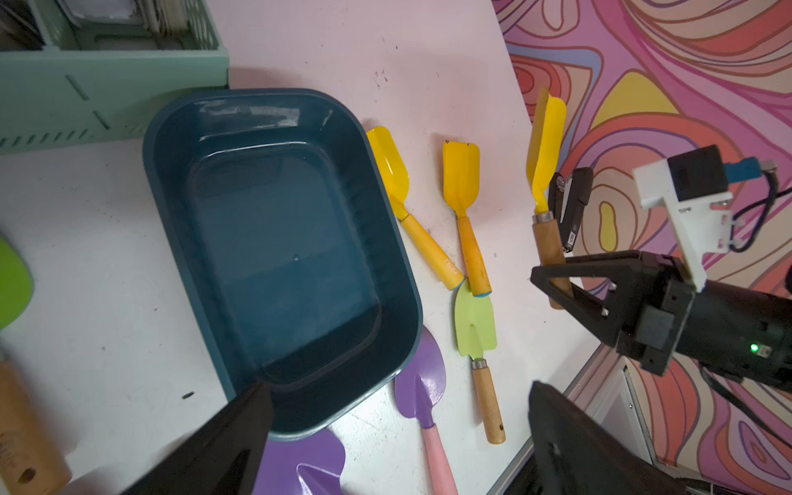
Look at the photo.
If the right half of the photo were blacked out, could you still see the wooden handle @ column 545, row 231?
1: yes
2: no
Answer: 2
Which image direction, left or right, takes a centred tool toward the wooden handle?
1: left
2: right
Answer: 2
